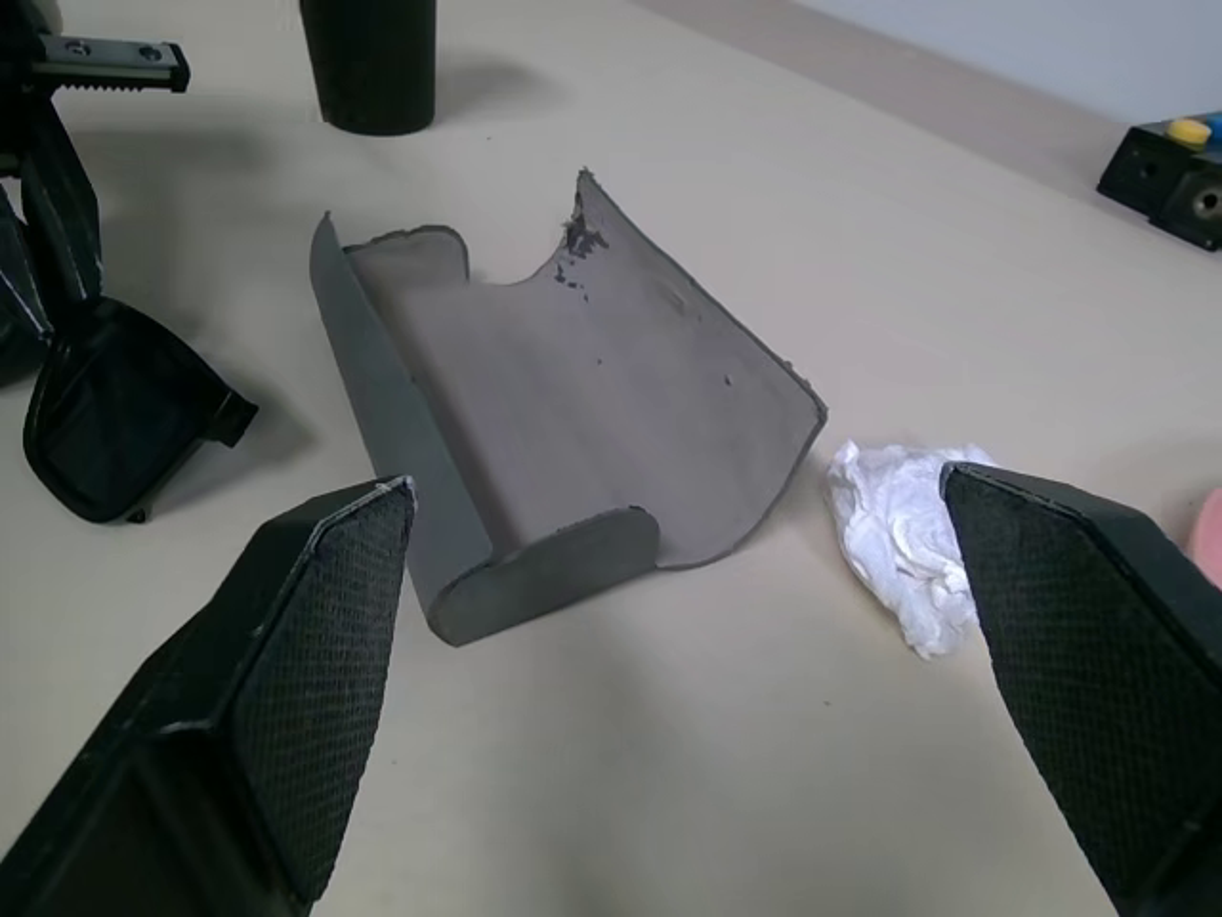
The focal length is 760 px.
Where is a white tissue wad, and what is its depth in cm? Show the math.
Location: (892, 520)
Endpoints: (906, 638), (912, 449)
Span in the image = sqrt((912 - 906)^2 + (638 - 449)^2) = 189 px
True span ≈ 5.5 cm
Depth = focal length * true span / span in the image = 760 * 5.5 / 189 = 22.1 cm
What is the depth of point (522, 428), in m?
0.247
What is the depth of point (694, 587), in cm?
20.7
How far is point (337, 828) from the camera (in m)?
0.073
